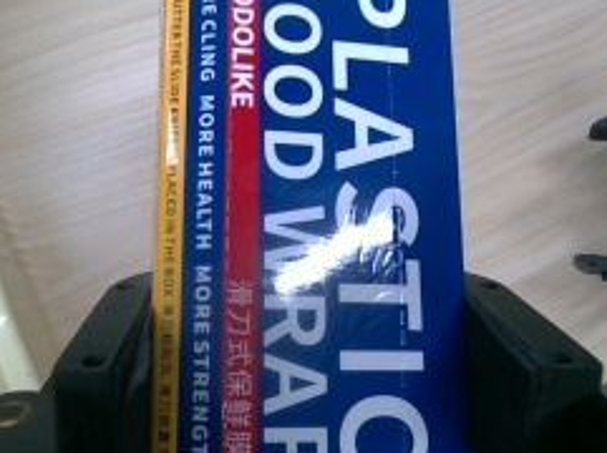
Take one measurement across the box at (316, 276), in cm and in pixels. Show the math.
Real size: about 5.2 cm
Edges: (154, 276), (462, 276)
Size in pixels = 462 - 154 = 308 px
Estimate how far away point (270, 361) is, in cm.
8.7
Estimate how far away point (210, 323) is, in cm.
8.8
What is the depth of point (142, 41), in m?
0.344
